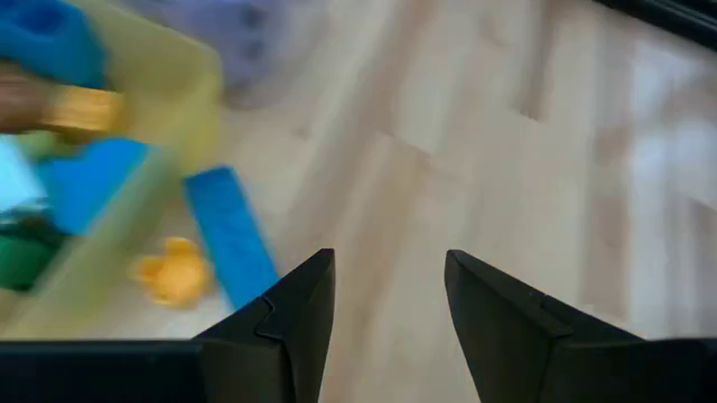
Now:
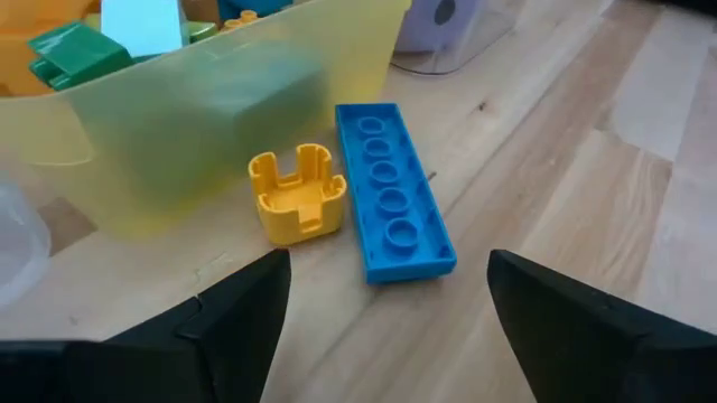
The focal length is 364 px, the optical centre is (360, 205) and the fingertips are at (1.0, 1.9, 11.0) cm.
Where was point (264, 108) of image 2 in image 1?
[132, 225]
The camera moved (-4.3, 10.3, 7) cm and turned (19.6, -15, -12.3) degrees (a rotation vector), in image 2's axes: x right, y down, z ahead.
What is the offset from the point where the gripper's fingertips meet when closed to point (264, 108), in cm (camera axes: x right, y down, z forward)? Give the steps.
In image 1: (132, 225)
Lens distortion: small
Without the rotation = (132, 225) rotated by (-19.6, 15, 12.3) degrees = (228, 309)
Shift in y = 309 − 108 = 201 px
Pixels from centre = 309 − 205 = 104 px
Depth = (focal length × move down − pixels from centre × move ahead) / shift = (364 × 10.3 − 104 × 7) / 201 = (3749.2 − 728) / 201 = 3021.2 / 201 = 15.0 cm
Right of the camera = (x − centre x) × depth / focal length = (264 − 360) × 15.0 / 364 = -4.0 cm
Down from the camera = (y − centre y) × depth / focal length = (108 − 205) × 15.0 / 364 = -4.0 cm
From the fingertips = (right, down, depth) − fingertips = (-4.0, -4.0, 15.0) − (1.0, 1.9, 11.0) = (-5.0, -5.9, 4.0) cm
Between the fingers? no
